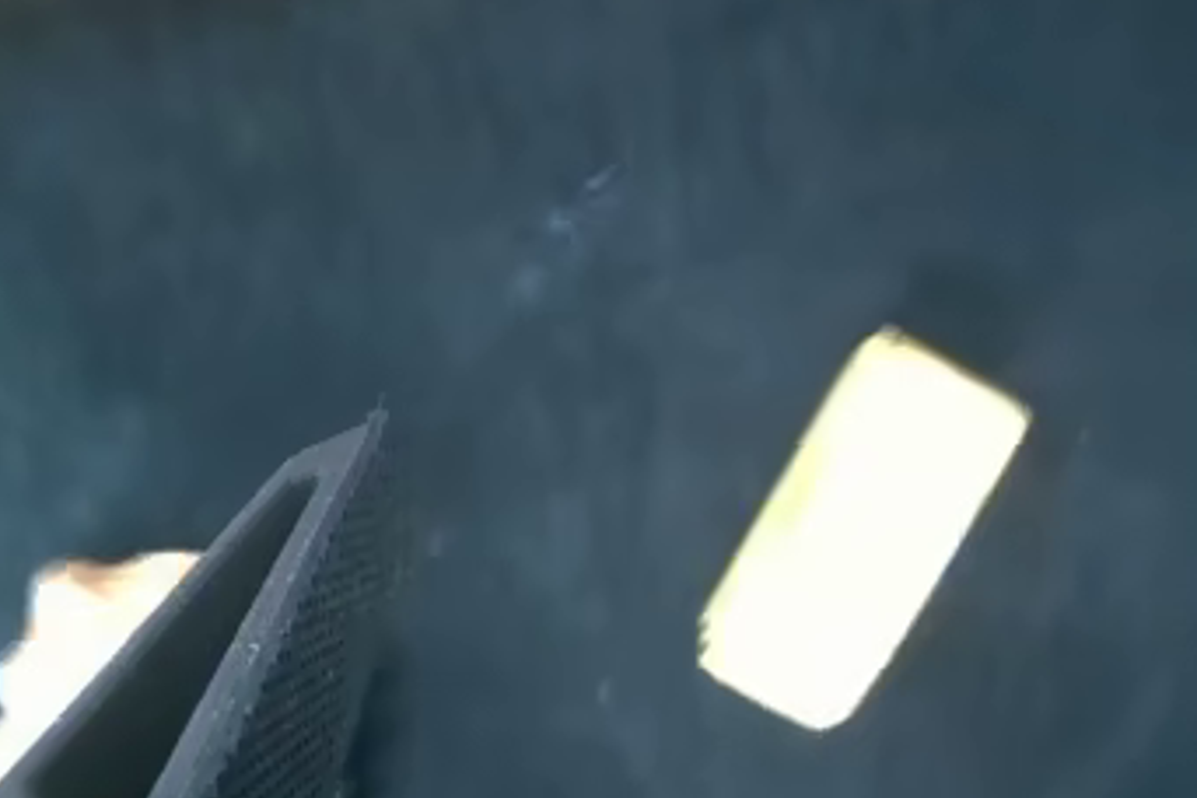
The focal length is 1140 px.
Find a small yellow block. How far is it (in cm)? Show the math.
Pixel: (897, 463)
Opposite edges: (756, 702), (955, 364)
Apparent size = sqrt((955 - 756)**2 + (702 - 364)**2) = 392 px
Actual size ~ 6.7 cm
Depth = focal length * actual size / apparent size = 1140 * 6.7 / 392 = 19.5 cm
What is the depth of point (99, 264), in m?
0.208
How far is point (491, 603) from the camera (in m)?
0.227
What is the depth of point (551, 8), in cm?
19.8
